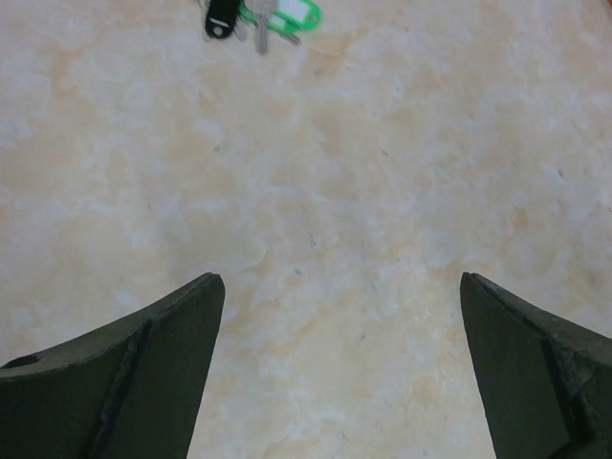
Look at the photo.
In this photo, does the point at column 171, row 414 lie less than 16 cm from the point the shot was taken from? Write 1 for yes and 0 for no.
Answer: 1
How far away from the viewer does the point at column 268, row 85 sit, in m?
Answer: 0.324 m
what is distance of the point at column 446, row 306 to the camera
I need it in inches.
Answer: 12.4 in
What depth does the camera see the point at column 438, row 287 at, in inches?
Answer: 12.5 in
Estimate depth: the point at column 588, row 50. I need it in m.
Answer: 0.355 m
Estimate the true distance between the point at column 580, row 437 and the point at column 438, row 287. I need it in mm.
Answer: 253 mm
